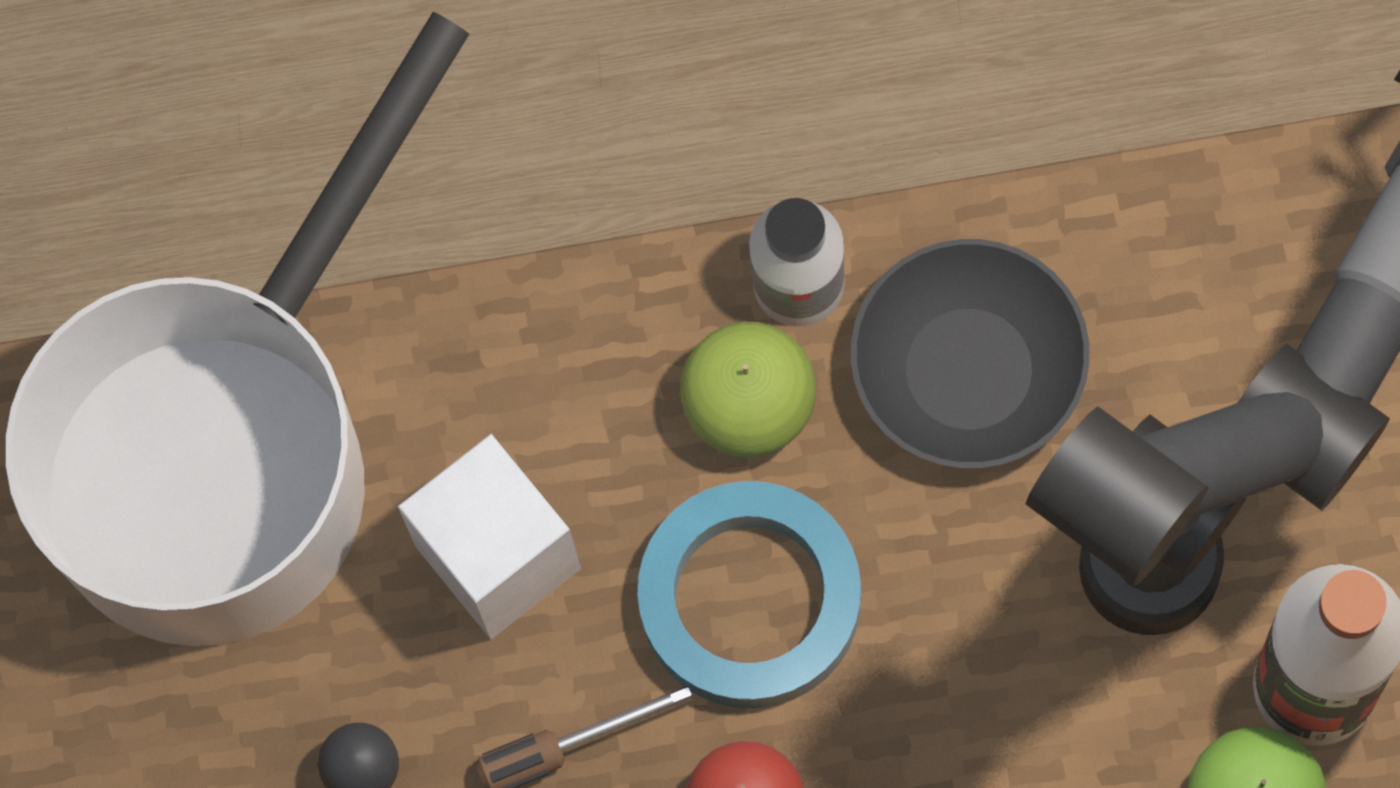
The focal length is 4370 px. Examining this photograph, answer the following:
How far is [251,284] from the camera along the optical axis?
300.7cm

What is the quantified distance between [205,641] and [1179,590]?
492 mm

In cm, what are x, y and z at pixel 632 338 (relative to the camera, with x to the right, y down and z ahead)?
(-3.5, -2.9, 226.0)

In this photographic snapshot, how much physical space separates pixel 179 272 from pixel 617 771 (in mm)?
913

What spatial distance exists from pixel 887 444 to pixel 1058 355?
9.9 centimetres

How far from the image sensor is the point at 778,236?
7.124 ft

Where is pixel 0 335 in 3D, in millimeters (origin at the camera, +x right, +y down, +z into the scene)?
(-481, -40, 3004)

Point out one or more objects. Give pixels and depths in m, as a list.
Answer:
- ball [358, 758]: 2.166 m
- bowl [970, 353]: 2.247 m

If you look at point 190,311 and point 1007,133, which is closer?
point 190,311

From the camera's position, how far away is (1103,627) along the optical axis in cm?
220.9

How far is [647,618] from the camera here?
2.20 metres

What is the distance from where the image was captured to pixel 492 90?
3.04 m

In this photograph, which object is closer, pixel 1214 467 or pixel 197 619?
pixel 1214 467

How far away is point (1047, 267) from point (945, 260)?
0.05m

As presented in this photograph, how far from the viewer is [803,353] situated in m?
2.21

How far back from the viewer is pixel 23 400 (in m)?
2.17

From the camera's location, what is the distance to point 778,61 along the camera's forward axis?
3035mm
